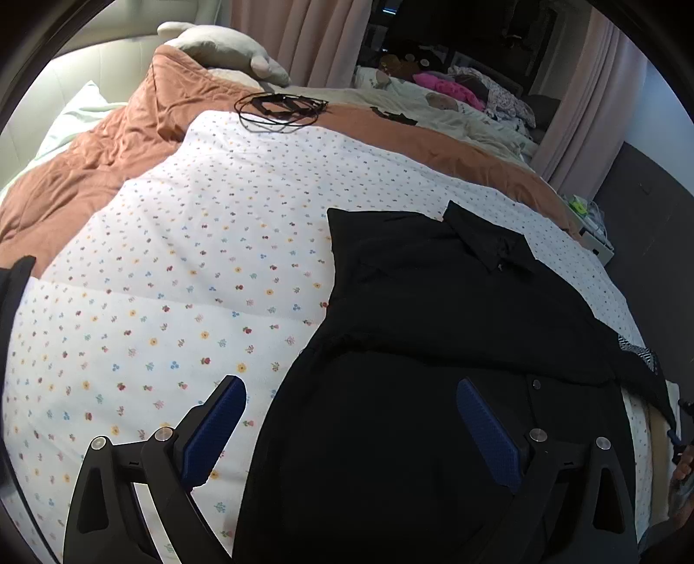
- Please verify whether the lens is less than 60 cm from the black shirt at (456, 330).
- Yes.
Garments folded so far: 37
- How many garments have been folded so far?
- So far, 37 garments have been folded.
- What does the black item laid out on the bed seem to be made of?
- It seems to be made of woven fabric.
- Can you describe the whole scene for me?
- A black collared garment is laid out on a bed covered with a white sheet that has a small colourful floral print. A rust-coloured cover is pushed back behind it, with a coiled black cable and a pale plush toy near the far side. Pinkish curtains hang in the background, and two dark gripper fingers with blue pads reach in from the bottom.
